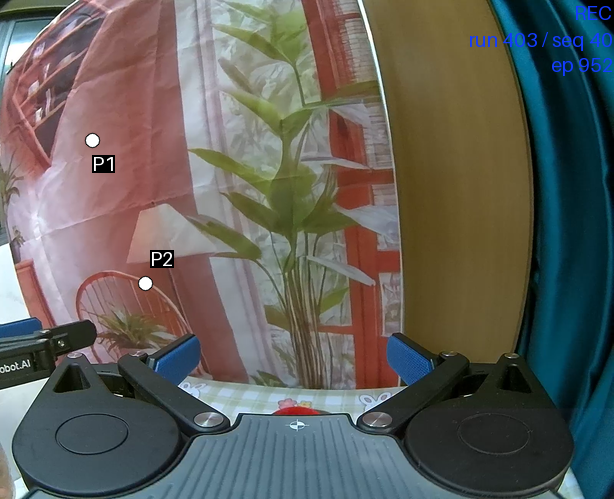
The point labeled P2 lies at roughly 25 inches from the camera.
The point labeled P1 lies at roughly 20 inches from the camera.
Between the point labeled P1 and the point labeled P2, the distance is 15 inches.
